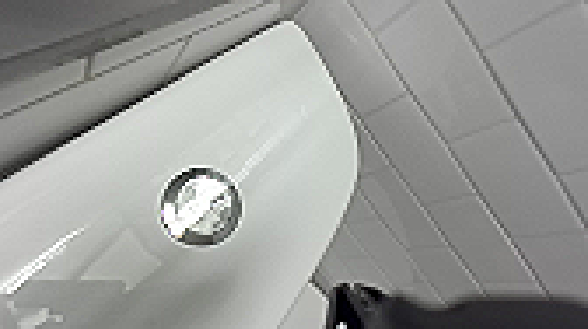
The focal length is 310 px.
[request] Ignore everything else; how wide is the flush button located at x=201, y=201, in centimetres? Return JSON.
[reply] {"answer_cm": 5.4}
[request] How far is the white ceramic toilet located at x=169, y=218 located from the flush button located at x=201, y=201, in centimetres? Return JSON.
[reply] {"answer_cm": 2.5}
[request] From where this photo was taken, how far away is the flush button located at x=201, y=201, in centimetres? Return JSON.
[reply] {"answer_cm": 22.5}
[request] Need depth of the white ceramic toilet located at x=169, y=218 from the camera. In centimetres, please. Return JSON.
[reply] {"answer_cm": 21.0}
